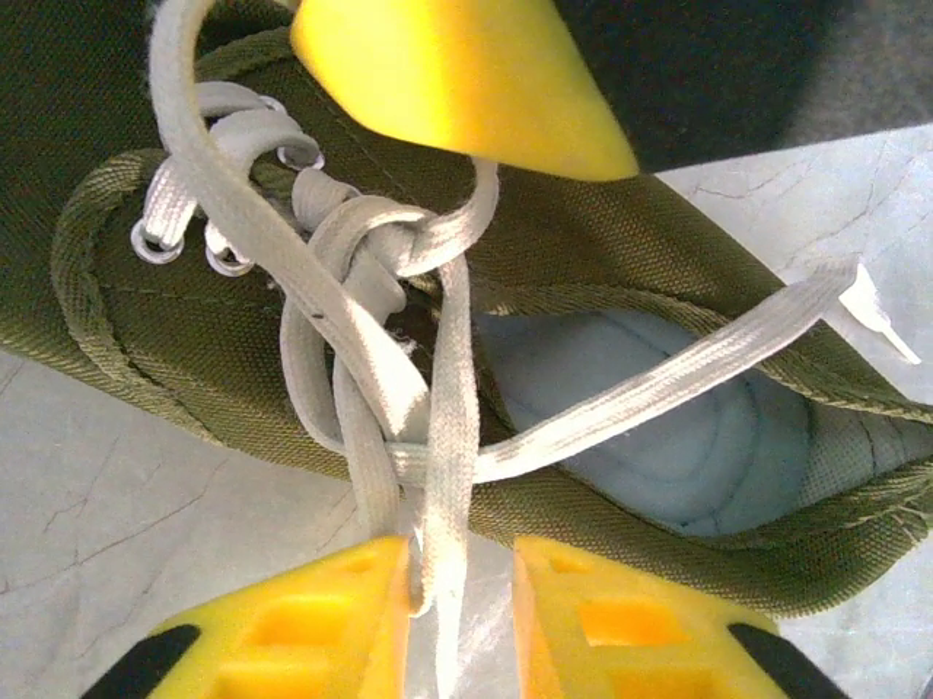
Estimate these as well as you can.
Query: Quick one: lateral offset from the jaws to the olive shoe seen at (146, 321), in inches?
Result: 2.0 in left
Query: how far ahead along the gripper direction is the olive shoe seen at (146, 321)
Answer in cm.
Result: 1.7 cm
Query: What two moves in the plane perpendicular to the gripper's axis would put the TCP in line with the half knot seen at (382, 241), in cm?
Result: 1.3 cm left / 4.8 cm up
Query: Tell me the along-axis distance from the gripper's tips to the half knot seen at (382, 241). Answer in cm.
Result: 2.1 cm
